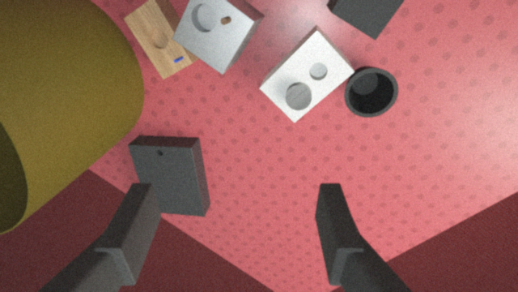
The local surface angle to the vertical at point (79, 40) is 2°.
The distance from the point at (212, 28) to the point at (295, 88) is 111mm.
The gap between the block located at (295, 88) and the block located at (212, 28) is 42mm.
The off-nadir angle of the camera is 31°.
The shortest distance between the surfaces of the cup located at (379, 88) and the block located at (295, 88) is 6mm.
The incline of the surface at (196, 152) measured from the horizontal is 88°.
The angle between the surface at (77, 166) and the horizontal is 89°.
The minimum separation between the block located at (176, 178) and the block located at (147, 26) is 100mm.
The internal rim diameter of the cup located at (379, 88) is 48mm.
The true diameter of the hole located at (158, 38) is 24mm.
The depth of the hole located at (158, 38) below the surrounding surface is 9mm.
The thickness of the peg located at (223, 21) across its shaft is 6mm.
